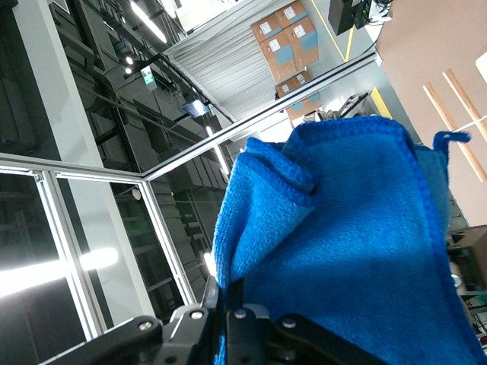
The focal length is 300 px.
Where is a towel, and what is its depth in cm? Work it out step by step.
Location: (351, 252)
Endpoints: (214, 256), (444, 239)
Size in the image = √((444 − 214)² + (256 − 239)²) = 231 px
Actual size ≈ 11.1 cm
Depth = focal length × actual size ÷ size in the image = 300 × 11.1 ÷ 231 = 14.4 cm
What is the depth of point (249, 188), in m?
0.139
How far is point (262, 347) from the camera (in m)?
0.090
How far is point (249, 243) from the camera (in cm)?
13.9
